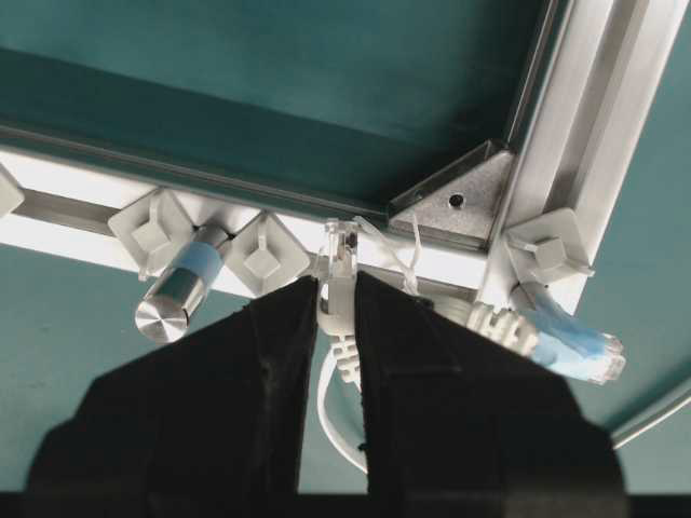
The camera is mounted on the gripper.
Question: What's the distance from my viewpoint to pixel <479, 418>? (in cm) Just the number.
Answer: 8

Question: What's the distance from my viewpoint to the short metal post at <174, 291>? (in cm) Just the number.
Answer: 16

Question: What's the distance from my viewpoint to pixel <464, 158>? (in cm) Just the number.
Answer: 22

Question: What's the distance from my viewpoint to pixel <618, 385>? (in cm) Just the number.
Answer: 25

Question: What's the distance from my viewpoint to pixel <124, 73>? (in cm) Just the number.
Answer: 22

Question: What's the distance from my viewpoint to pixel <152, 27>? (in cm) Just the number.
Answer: 21

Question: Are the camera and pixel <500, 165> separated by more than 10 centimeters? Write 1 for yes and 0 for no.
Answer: 1

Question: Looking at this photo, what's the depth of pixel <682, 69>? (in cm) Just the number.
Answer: 21

